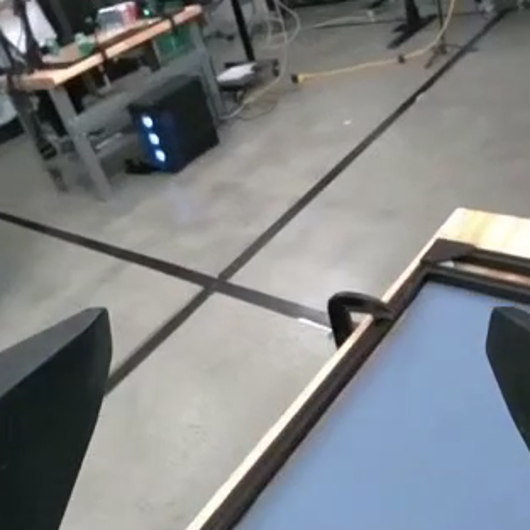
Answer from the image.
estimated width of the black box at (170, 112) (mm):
497
